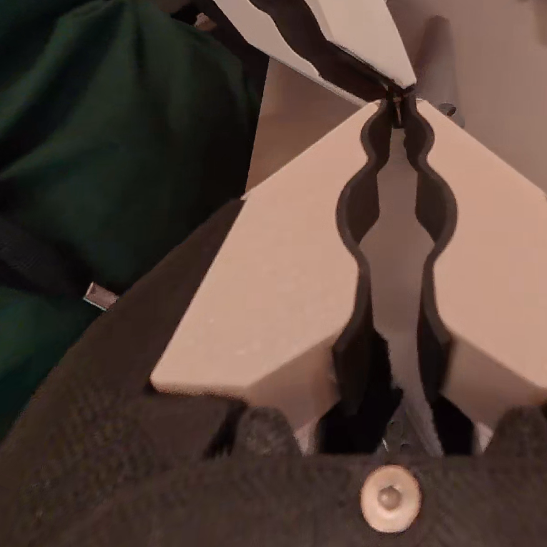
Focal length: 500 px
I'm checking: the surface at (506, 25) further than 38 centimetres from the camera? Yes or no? No.
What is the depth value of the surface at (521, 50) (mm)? 202
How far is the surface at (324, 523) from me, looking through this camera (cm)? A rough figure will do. 6
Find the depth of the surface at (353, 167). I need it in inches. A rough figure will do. 4
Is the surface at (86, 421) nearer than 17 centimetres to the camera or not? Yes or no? Yes.
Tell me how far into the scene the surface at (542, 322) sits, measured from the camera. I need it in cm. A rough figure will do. 7
